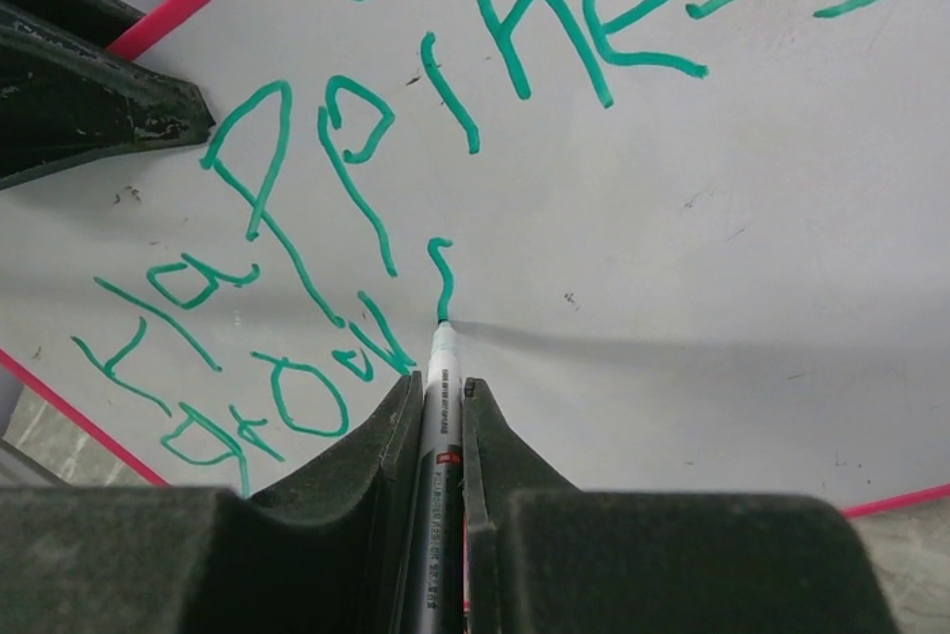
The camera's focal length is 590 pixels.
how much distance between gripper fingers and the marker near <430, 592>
7.1 cm

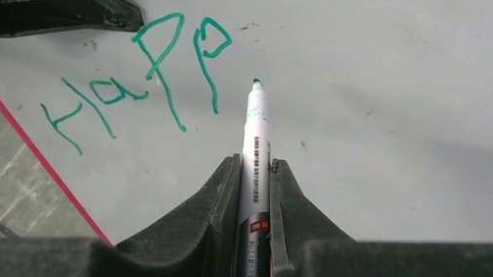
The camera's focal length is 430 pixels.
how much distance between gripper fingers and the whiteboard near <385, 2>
10.7 cm

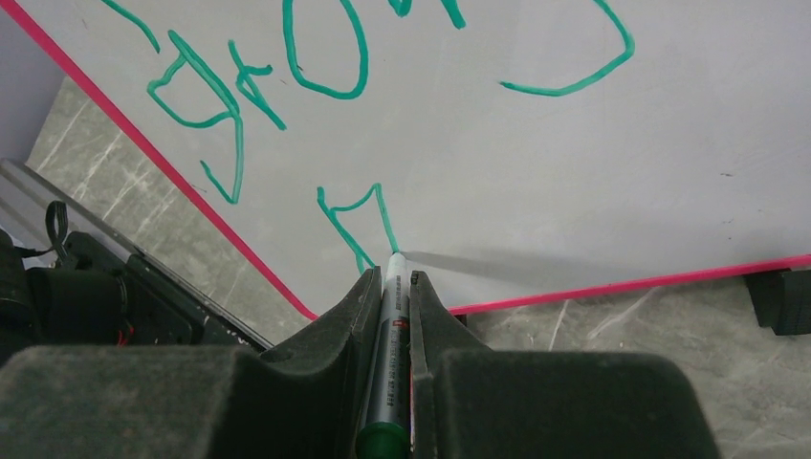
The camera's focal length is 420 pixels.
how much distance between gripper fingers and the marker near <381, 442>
7.7 cm

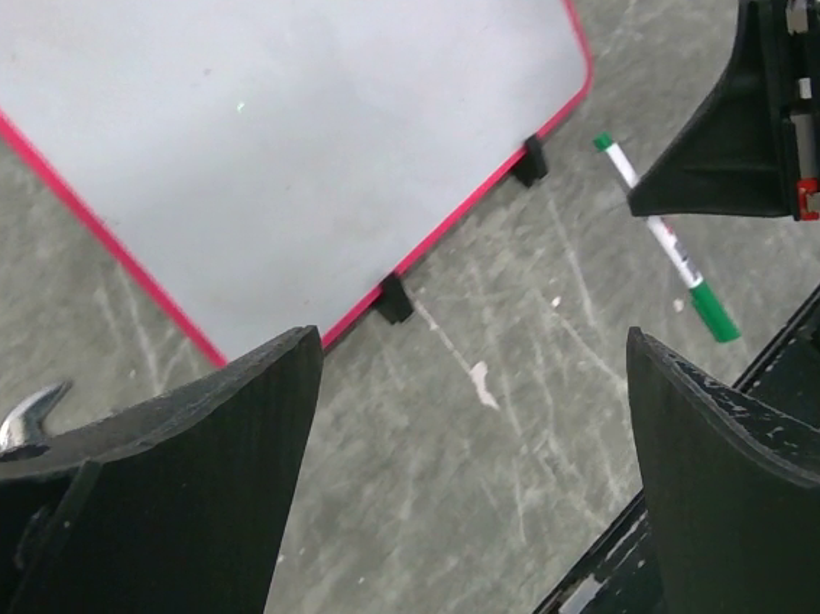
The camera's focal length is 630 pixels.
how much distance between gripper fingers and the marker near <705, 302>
37.6 cm

